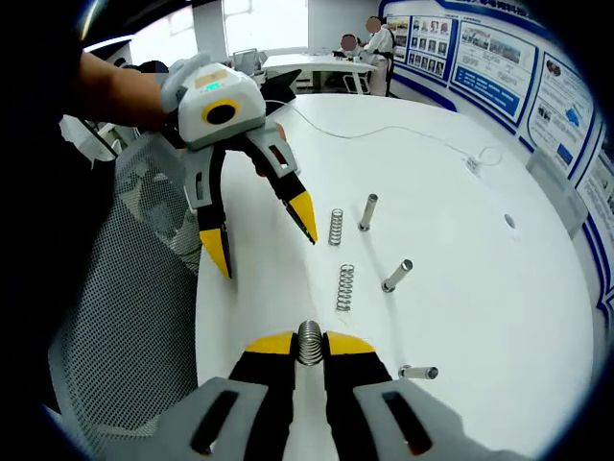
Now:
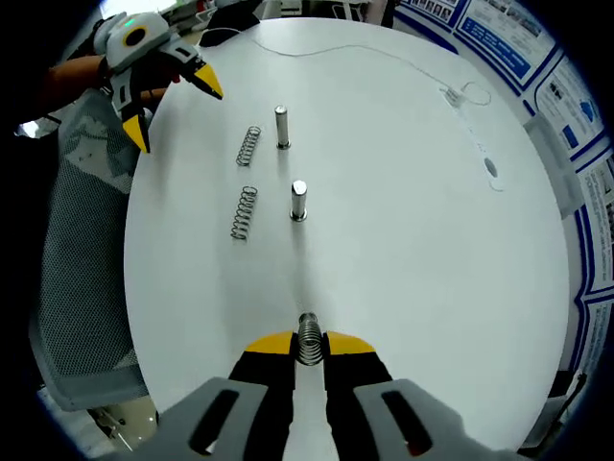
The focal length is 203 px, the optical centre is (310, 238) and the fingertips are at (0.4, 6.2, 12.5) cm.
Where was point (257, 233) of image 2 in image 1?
[358, 305]
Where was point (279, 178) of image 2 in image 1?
[368, 257]
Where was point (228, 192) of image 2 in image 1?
[323, 271]
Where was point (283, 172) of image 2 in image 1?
[370, 251]
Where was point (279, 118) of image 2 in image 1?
[370, 204]
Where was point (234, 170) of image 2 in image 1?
[327, 250]
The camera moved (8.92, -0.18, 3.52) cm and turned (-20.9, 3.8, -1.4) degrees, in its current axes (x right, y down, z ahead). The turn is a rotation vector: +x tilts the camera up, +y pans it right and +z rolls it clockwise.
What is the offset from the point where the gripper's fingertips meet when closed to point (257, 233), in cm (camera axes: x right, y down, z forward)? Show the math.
Same point in image 1: (358, 305)
Lens distortion: small
With the camera's turn undone = (358, 305) rotated by (20.9, -3.8, 1.4) degrees = (341, 229)
Shift in x = 341 − 257 = 84 px
Pixels from centre = 341 − 310 = 31 px
Depth = (focal length × move right − pixels from centre × move ahead) ÷ shift = (203 × 8.92 − 31 × 3.52) ÷ 84 = (1810.76 − 109.12) ÷ 84 = 1701.64 ÷ 84 = 20.3 cm
Right of the camera = (x − centre x) × depth ÷ focal length = (257 − 310) × 20.3 ÷ 203 = -5.3 cm
Down from the camera = (y − centre y) × depth ÷ focal length = (233 − 238) × 20.3 ÷ 203 = -0.5 cm
Offset = (right, down, depth) − fingertips = (-5.3, -0.5, 20.3) − (0.4, 6.2, 12.5) = (-5.7, -6.7, 7.8) cm
Between the fingers? no
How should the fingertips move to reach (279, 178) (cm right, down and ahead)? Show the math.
Same point in image 1: (368, 257)
Lens distortion: small
With the camera's turn undone = (368, 257) rotated by (20.9, -3.8, 1.4) degrees = (356, 183)
Shift in x = 356 − 279 = 77 px
Pixels from centre = 356 − 310 = 46 px
Depth = (focal length × move right − pixels from centre × move ahead) ÷ shift = (203 × 8.92 − 46 × 3.52) ÷ 77 = (1810.76 − 161.92) ÷ 77 = 1648.84 ÷ 77 = 21.4 cm
Right of the camera ≈ -3.4 cm
Down from the camera ≈ -6.6 cm
Offset = (right, down, depth) − fingertips = (-3.4, -6.6, 21.4) − (0.4, 6.2, 12.5) = (-3.8, -12.8, 8.9) cm
Between the fingers? no
